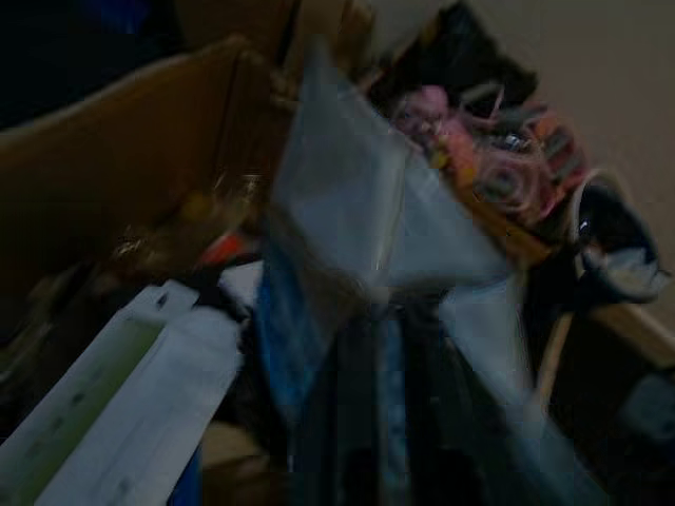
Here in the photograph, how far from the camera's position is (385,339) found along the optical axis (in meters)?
0.091

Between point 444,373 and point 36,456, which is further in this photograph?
point 36,456

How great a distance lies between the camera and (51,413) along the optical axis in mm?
203

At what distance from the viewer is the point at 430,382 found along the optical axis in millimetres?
78

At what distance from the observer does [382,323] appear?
9.4 cm

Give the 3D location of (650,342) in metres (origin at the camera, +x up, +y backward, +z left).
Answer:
(-0.207, -0.968, -0.700)

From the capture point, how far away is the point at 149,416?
0.211 m

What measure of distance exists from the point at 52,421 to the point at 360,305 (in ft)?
0.597

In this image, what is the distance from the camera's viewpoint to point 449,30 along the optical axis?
86.8 cm

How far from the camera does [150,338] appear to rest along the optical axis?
23.7 centimetres

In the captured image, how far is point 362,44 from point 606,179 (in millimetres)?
582

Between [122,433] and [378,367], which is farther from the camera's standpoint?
[122,433]

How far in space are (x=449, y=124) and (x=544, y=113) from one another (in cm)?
22.2

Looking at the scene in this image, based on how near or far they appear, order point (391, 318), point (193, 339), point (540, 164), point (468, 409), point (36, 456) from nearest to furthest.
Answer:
point (468, 409)
point (391, 318)
point (36, 456)
point (193, 339)
point (540, 164)

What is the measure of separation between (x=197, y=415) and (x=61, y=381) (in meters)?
0.071

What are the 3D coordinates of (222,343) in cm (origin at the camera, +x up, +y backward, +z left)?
(-5.4, -25.1, 7.1)

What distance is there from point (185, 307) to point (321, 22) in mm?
760

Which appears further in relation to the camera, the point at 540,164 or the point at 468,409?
the point at 540,164

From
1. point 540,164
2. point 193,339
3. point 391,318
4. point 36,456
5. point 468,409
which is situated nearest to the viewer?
point 468,409

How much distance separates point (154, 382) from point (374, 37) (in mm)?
969

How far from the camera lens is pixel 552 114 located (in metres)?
0.795

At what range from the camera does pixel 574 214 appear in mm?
806

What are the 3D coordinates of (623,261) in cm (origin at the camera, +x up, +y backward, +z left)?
(-2.1, -85.0, -56.1)
